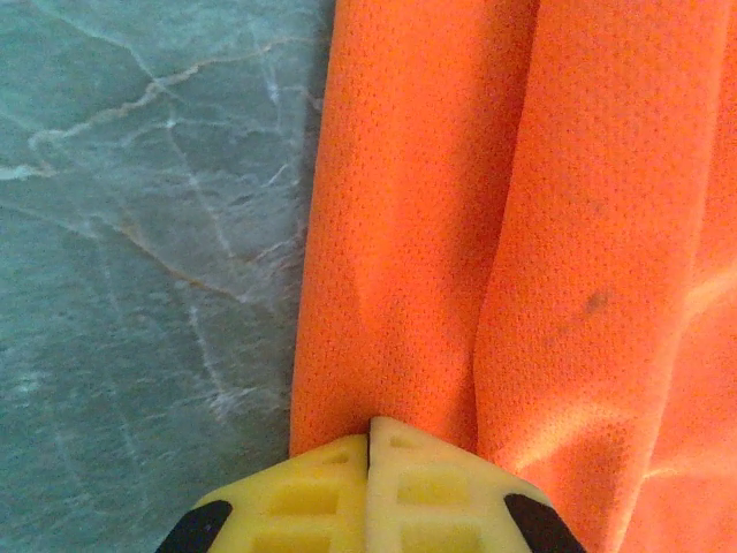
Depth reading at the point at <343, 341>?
8.0cm

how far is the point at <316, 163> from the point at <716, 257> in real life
8.9cm

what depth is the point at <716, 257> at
9.8cm

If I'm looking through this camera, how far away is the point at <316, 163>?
7.6cm

